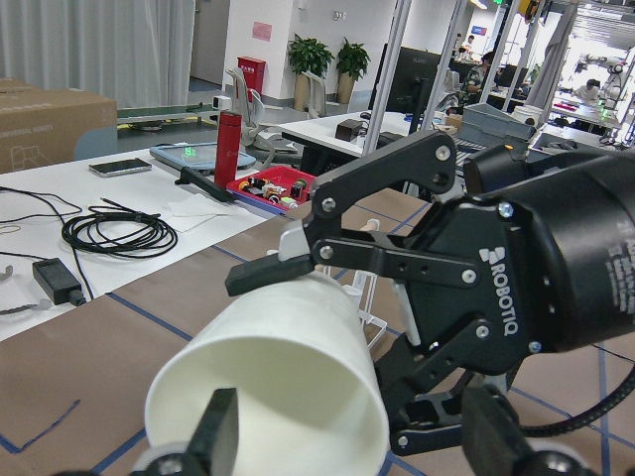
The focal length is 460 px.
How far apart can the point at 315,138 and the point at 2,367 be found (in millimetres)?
1726

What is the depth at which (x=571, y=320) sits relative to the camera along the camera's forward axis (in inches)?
6.83

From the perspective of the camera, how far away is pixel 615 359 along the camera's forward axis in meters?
0.816

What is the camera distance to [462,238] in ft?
0.610

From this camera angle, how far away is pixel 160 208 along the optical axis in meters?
1.165

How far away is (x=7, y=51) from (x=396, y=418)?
12.122 ft

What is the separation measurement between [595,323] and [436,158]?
0.087m

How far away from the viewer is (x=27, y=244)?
906 millimetres

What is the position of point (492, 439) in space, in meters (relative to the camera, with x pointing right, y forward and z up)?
(0.049, 0.131, -0.058)

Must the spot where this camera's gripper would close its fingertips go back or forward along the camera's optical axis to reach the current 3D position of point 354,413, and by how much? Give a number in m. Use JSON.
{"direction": "forward", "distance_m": 0.033}

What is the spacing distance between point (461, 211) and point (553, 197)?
3.5 centimetres

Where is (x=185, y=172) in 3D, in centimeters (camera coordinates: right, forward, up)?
(-39.6, 133.2, 19.0)

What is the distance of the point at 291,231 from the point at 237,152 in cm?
120.5

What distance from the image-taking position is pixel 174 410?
0.171m

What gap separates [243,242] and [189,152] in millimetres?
695

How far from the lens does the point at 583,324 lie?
0.173m

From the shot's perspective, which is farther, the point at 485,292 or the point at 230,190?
the point at 230,190

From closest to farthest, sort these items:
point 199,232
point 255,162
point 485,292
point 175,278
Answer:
point 485,292 → point 175,278 → point 199,232 → point 255,162

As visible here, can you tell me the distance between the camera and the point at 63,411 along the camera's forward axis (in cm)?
50.3

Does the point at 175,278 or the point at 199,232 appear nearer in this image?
the point at 175,278

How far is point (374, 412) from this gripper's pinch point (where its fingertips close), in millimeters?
21

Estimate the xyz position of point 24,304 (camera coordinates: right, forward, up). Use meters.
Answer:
(-0.488, 0.750, -0.111)

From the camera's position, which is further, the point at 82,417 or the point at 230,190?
the point at 230,190

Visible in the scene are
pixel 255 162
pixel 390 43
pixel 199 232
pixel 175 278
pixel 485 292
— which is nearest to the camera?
pixel 485 292

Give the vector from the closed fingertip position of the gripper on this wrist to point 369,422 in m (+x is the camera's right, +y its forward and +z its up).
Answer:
(0.007, 0.021, -0.015)

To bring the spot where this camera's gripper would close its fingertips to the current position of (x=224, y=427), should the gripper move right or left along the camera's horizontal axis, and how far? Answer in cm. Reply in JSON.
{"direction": "left", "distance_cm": 4.0}

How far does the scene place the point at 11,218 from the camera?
982 millimetres
